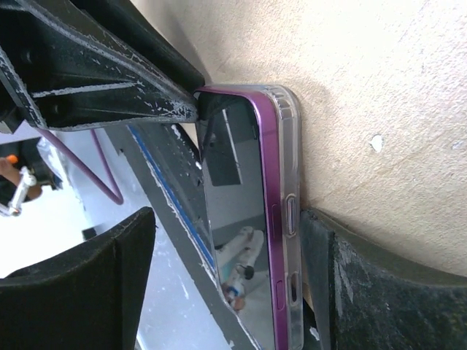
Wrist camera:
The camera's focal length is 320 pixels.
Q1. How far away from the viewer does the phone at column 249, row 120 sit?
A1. 0.127m

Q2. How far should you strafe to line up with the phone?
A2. right: 0.009m

